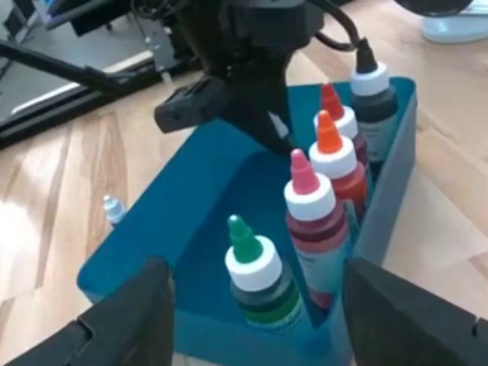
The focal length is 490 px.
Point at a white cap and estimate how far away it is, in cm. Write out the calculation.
Position in the image: (256, 273)
Endpoints: (231, 275), (276, 255)
Apparent span = √((276 - 231)² + (275 - 255)²) = 49 px
Real span ≈ 2.5 cm
Depth = focal length · real span / apparent span = 490 · 2.5 / 49 = 25.0 cm
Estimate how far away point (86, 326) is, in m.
0.072
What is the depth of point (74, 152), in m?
0.679
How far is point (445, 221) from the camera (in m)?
0.353
